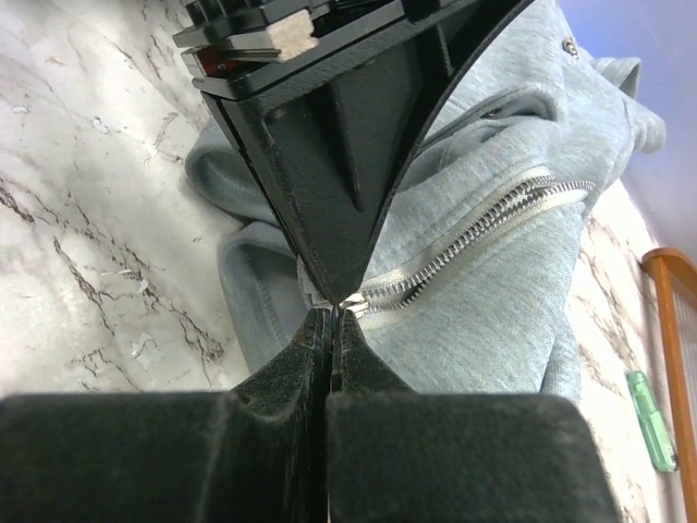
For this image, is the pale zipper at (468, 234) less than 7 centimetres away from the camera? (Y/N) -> N
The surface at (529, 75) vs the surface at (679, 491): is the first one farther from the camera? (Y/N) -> N
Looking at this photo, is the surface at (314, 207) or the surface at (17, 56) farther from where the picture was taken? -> the surface at (17, 56)
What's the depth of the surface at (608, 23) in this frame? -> 54.4 centimetres
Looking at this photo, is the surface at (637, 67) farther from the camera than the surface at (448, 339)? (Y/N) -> Y
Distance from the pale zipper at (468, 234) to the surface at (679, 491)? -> 37.3 centimetres
